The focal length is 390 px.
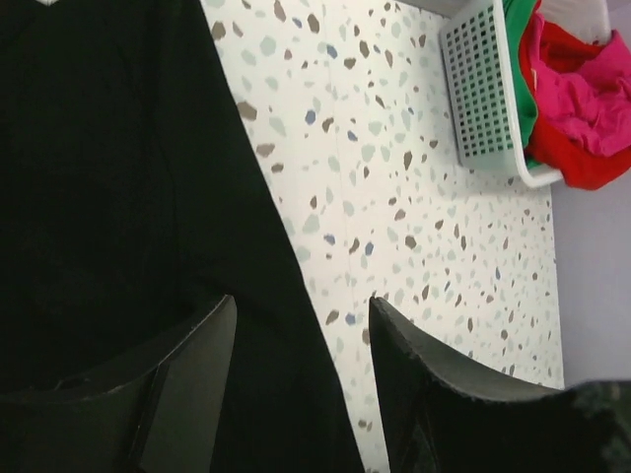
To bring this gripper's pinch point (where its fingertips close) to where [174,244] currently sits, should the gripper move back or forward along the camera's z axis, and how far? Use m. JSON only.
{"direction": "forward", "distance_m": 0.154}

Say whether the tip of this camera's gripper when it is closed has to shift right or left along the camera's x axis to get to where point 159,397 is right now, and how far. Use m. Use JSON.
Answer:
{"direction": "left", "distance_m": 0.024}

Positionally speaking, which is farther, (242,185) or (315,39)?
(315,39)

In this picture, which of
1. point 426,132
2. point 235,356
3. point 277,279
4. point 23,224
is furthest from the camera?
point 426,132

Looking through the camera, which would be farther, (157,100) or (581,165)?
(581,165)

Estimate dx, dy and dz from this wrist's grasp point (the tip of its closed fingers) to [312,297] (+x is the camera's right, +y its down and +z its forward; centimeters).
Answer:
(-0.2, 3.4, 24.2)

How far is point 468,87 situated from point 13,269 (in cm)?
50.1

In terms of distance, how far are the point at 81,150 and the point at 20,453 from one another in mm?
273

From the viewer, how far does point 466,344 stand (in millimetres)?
548

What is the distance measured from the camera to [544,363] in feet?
2.266

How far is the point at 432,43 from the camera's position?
1.674 ft

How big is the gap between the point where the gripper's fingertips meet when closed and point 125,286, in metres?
0.187

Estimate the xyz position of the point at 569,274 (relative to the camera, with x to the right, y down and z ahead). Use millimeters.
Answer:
(483, 68, 743)

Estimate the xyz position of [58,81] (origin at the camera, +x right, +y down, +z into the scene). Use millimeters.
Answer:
(-181, -109, 261)

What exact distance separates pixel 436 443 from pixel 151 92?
31.3cm

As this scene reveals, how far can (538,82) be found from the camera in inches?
19.45

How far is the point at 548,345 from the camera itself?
70.3 cm

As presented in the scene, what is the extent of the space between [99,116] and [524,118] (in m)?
0.438

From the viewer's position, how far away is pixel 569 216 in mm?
728

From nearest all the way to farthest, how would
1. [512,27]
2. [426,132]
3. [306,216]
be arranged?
[306,216] → [512,27] → [426,132]

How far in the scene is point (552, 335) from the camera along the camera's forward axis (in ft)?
2.335

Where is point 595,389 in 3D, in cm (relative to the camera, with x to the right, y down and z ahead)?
(2.4, 1.3, 3.4)

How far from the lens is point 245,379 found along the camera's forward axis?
337mm

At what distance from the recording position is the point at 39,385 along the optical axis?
0.248 meters

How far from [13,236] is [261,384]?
0.726ft

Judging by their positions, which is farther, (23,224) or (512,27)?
(512,27)

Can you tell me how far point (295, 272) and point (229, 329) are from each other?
23.4 centimetres
